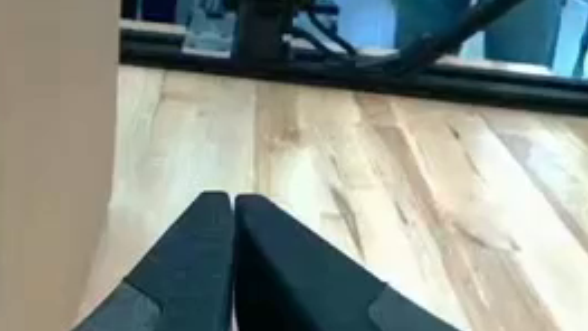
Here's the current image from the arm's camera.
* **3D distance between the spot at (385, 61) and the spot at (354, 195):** 0.272 meters
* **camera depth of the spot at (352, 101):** 0.715 meters
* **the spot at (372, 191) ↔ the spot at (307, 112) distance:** 0.151 meters
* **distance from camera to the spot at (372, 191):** 0.542 meters
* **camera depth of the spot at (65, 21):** 0.249 meters
